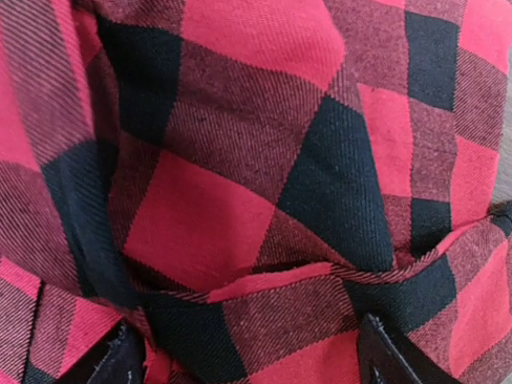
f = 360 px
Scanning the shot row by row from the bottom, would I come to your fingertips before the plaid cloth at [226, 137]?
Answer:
yes
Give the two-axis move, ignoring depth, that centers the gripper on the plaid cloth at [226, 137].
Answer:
0.7 centimeters left, 5.0 centimeters up
